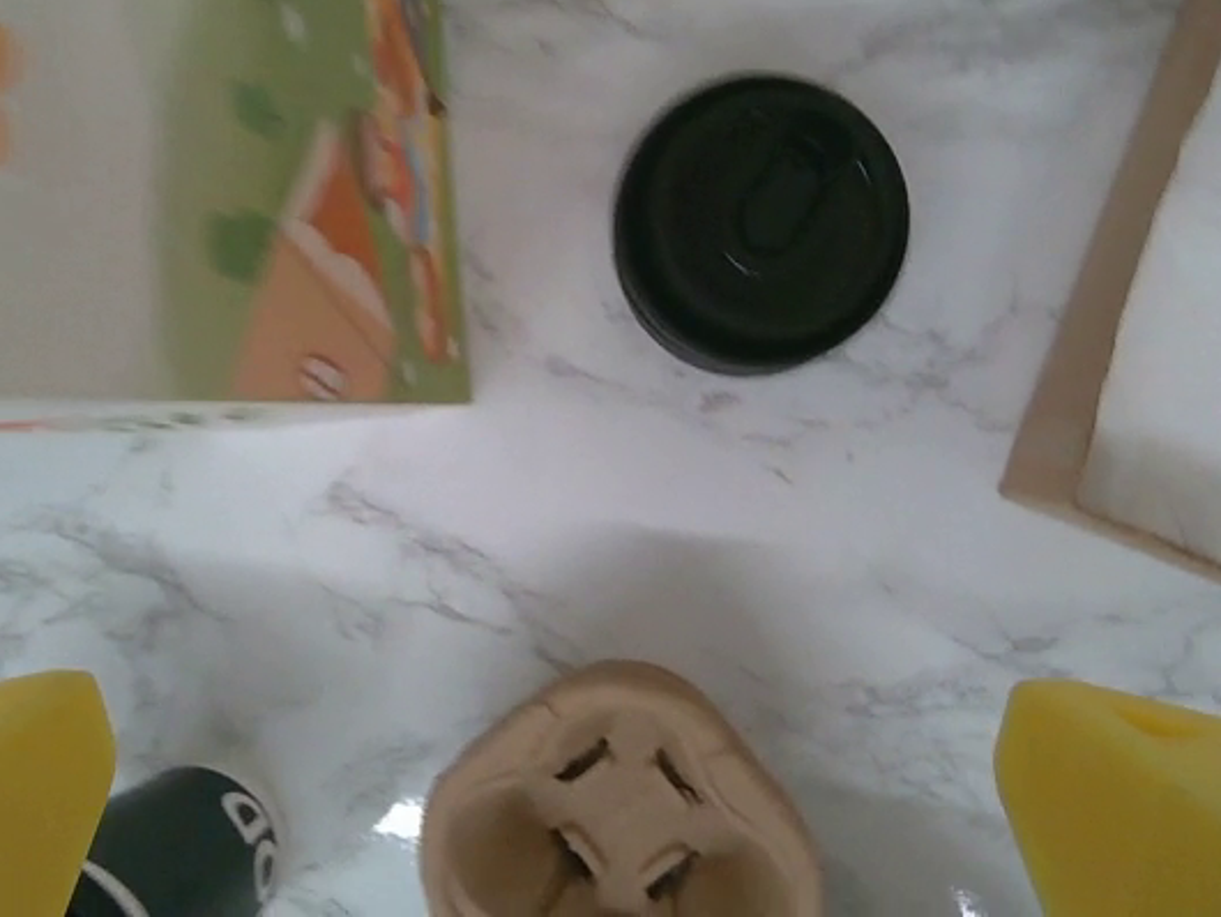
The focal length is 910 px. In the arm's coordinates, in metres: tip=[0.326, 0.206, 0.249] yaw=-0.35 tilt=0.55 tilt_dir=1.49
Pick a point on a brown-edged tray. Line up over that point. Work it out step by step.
Brown-edged tray: at (1113, 273)
Going straight down, the gripper lands at: (665, 536)
Offset right in the picture ≈ 0.135 m
Offset up in the picture ≈ 0.082 m
Picture right, in the arm's axes = (cos(yaw), sin(yaw)) = (cos(-0.35), sin(-0.35)) = (0.939, -0.343)
Picture up, in the arm's axes = (-sin(yaw), cos(yaw)) = (0.343, 0.939)
Move = offset right × picture right + offset up × picture up = 0.135 × (0.939, -0.343) + 0.082 × (0.343, 0.939) = (0.155, 0.031) m
New position = tip + move = (0.326, 0.206) + (0.155, 0.031) = (0.481, 0.237) m
Distance to move = √(0.155² + 0.031²) = 0.158 m
Lined up before moving (within 0.02 m)? 0.158 ≥ 0.02, so no
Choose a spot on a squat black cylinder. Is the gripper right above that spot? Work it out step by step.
Squat black cylinder: at (761, 224)
Going straight down, the gripper lands at: (665, 536)
Offset right in the picture ≈ 0.032 m
Offset up in the picture ≈ 0.094 m
Picture right, in the arm's axes = (cos(yaw), sin(yaw)) = (cos(-0.35), sin(-0.35)) = (0.939, -0.343)
Picture up, in the arm's axes = (-sin(yaw), cos(yaw)) = (0.343, 0.939)
Move = offset right × picture right + offset up × picture up = 0.032 × (0.939, -0.343) + 0.094 × (0.343, 0.939) = (0.062, 0.077) m
New position = tip + move = (0.326, 0.206) + (0.062, 0.077) = (0.388, 0.283) m
Distance to move = √(0.062² + 0.077²) = 0.099 m
Lined up (within 0.02 m)? 0.099 ≥ 0.02, so no
